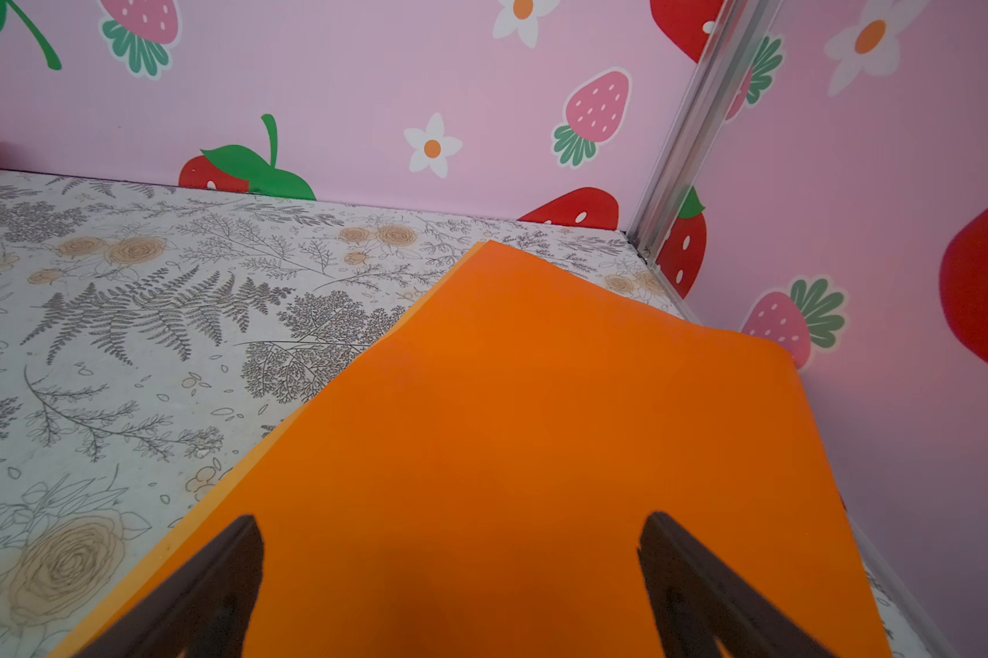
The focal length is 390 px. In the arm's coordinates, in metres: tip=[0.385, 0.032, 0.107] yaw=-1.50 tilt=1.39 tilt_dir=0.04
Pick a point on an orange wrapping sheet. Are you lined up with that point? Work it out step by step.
Orange wrapping sheet: pixel (504, 399)
Going straight down, the gripper lands at: (420, 648)
Error right in the picture ≈ 0.043 m
Error up in the picture ≈ 0.107 m
Picture right, in the arm's axes = (cos(yaw), sin(yaw)) = (cos(-1.50), sin(-1.50)) = (0.071, -0.997)
Picture up, in the arm's axes = (-sin(yaw), cos(yaw)) = (0.997, 0.071)
Move = error right * picture right + error up * picture up = 0.043 * (0.071, -0.997) + 0.107 * (0.997, 0.071) = (0.110, -0.035) m
Goal = tip + move = (0.385, 0.032) + (0.110, -0.035) = (0.495, -0.003) m
Distance to move = sqrt(0.110^2 + (-0.035)^2) = 0.115 m
Lined up (within 0.02 m)? 0.115 >= 0.02, so no
